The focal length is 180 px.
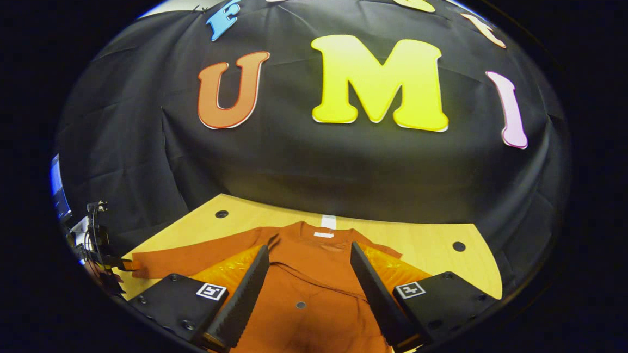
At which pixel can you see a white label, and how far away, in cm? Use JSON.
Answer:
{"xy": [323, 235], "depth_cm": 50.2}

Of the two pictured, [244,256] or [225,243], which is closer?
[244,256]

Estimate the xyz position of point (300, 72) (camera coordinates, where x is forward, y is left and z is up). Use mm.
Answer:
(409, 37, 331)

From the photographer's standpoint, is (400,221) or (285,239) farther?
(400,221)

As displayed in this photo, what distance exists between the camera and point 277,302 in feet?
0.853

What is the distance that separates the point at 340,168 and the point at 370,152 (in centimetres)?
10.0

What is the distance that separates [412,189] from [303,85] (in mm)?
462

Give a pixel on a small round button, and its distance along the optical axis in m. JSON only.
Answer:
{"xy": [301, 304], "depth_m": 0.258}

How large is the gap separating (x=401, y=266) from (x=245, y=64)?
0.657m

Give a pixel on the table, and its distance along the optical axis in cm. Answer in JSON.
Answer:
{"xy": [439, 247], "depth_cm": 39.9}

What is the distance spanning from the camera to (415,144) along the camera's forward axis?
0.394 m

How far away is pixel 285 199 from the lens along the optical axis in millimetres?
629

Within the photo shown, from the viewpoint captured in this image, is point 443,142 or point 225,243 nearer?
point 443,142

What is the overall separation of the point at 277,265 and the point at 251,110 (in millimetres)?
503

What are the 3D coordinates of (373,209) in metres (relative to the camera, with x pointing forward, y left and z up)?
(0.545, -0.196, -0.122)

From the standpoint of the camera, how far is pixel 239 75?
0.446m

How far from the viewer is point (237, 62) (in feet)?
1.406

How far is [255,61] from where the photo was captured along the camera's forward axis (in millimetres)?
419

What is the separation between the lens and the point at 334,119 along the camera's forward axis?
43.1 centimetres

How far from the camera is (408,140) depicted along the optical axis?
0.395 metres
